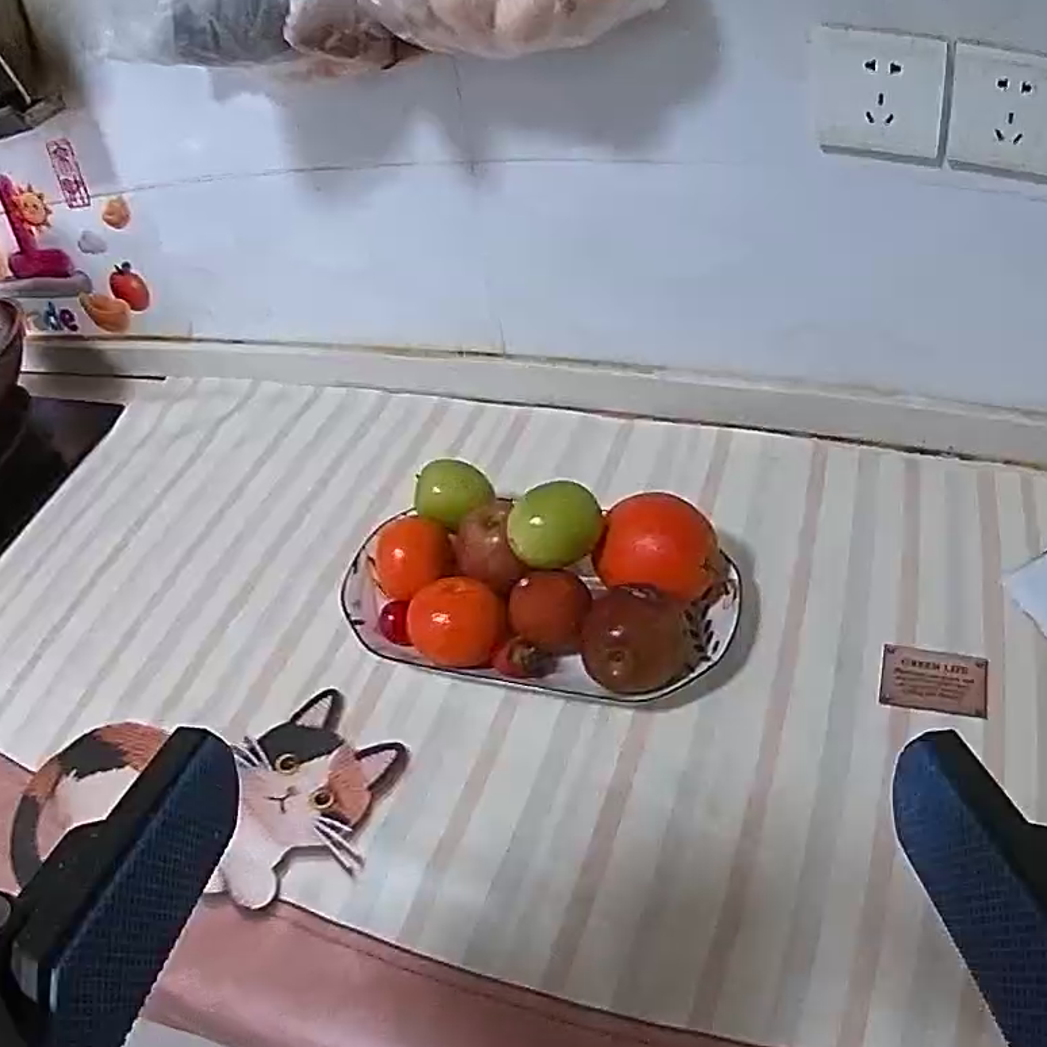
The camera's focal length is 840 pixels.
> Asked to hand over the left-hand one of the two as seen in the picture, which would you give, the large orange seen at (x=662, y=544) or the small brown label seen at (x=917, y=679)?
the large orange
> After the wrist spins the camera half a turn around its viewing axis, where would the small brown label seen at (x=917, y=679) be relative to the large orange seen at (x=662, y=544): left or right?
left
